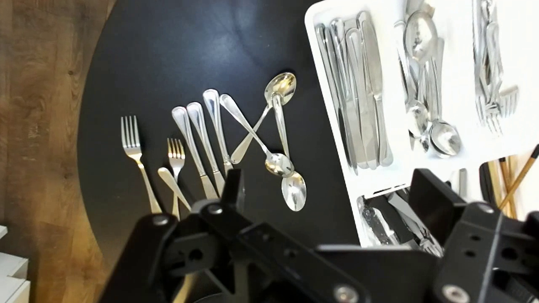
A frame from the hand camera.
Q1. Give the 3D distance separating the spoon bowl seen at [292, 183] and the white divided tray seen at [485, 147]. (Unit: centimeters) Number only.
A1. 29.8

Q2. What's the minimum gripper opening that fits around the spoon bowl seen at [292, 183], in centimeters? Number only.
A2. 4.0

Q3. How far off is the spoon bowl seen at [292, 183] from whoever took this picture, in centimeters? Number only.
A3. 51.2

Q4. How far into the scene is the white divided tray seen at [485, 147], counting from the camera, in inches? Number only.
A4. 18.4

